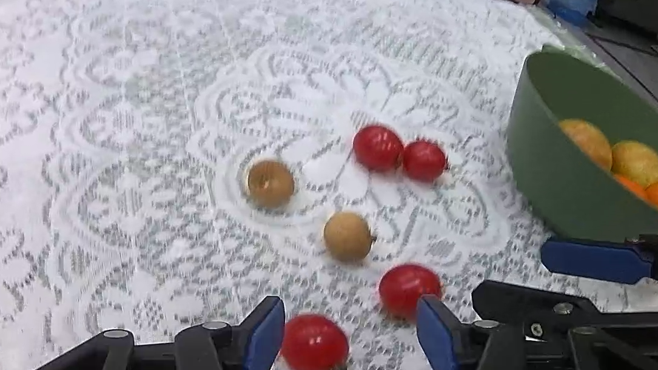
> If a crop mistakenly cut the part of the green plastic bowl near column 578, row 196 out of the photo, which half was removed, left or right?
Right.
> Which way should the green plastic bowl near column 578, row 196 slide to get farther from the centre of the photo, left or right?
Right.
